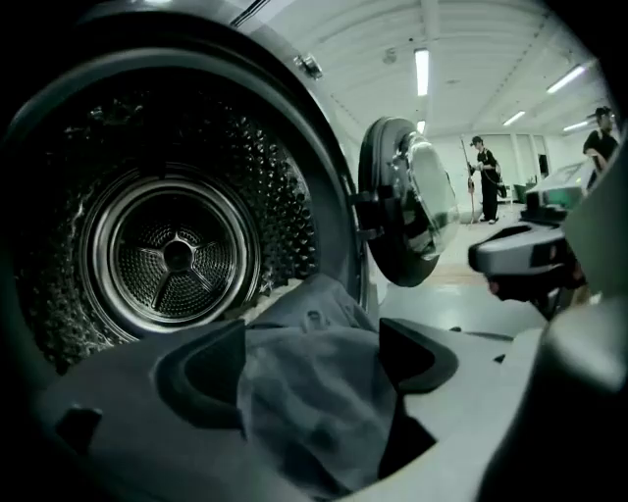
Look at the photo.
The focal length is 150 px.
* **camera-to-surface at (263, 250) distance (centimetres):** 57
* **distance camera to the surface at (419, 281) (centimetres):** 34
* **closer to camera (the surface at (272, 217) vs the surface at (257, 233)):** surface at (272, 217)
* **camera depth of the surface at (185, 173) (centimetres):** 36
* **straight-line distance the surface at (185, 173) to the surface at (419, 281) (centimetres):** 78
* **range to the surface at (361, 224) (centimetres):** 26
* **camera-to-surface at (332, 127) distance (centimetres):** 19
